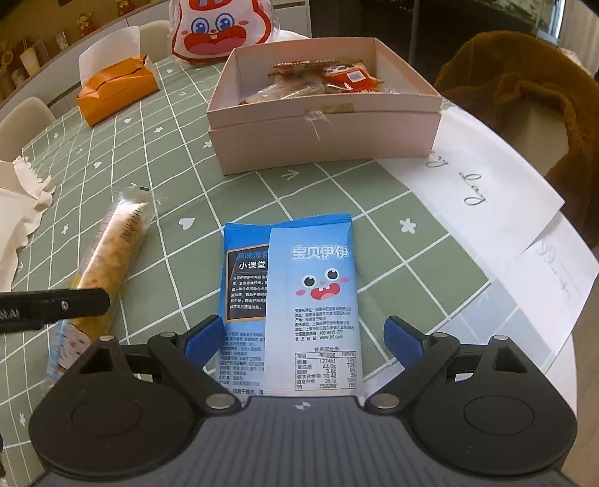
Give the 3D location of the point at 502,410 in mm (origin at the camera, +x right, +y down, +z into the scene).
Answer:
(45, 36, 43)

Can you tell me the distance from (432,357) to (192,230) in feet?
0.650

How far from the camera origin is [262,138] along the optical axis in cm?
21.9

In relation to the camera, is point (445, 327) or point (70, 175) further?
point (70, 175)

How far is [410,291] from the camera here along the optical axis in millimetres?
174

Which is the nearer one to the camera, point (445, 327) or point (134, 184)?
point (445, 327)

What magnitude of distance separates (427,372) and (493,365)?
0.022 meters

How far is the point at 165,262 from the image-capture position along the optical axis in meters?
0.202

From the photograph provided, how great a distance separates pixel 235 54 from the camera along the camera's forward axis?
0.297 m

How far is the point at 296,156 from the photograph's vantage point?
0.780 ft

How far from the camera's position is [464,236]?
0.193m

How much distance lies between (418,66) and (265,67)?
226.4 cm

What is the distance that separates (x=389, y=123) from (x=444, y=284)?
13.9 centimetres

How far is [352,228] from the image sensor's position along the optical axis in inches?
7.99

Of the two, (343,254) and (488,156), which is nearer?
(343,254)

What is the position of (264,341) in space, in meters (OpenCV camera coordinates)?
(-0.021, 0.051, 0.152)

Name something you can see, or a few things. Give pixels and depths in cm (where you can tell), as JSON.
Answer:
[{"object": "pink open box", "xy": [321, 124], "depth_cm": 21.2}, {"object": "orange tissue box", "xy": [115, 89], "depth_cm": 35.6}, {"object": "cartoon-face bag", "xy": [221, 29], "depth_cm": 38.2}, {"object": "blue snack packet", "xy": [295, 299], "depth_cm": 16.3}, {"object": "brown plush chair", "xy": [524, 86]}]

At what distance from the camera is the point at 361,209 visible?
0.695ft
